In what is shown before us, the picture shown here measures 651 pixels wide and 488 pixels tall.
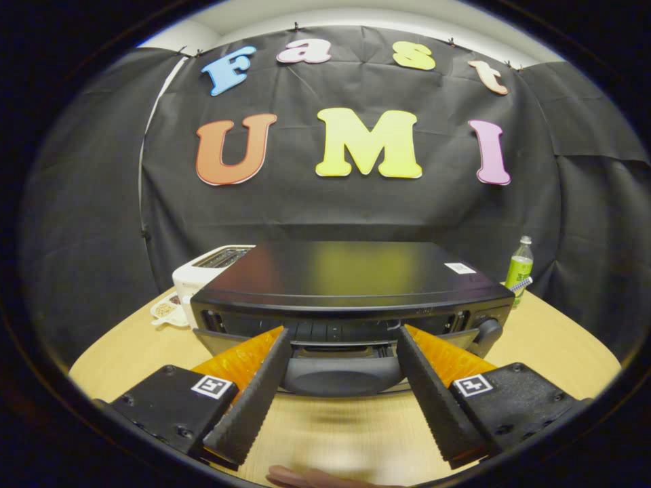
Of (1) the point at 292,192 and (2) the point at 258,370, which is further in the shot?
(1) the point at 292,192

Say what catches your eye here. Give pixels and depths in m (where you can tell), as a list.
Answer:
- black toaster oven (352, 285): 0.204 m
- white slot toaster (207, 268): 0.320 m
- round knob (487, 331): 0.147 m
- wooden table (550, 346)
- green bottle (521, 269): 0.332 m
- dark curved door handle (342, 374)

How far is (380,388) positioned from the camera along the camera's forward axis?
117mm

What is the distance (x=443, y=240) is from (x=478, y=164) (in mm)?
348

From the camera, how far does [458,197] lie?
0.594 metres

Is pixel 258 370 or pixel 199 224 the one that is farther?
pixel 199 224

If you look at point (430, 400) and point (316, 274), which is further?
point (316, 274)

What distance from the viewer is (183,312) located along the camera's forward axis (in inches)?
14.92

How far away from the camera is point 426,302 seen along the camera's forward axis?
0.162 metres

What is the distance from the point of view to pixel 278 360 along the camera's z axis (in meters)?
0.109

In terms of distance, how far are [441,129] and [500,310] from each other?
0.735 meters

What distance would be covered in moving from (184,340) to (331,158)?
2.235 feet

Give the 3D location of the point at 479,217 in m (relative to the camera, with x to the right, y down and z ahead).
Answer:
(0.515, -0.105, 0.596)

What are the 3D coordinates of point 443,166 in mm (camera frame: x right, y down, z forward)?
(378, -296, 596)

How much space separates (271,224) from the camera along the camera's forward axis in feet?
2.165

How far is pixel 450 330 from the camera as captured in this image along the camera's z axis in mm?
167

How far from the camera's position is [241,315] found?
170 millimetres
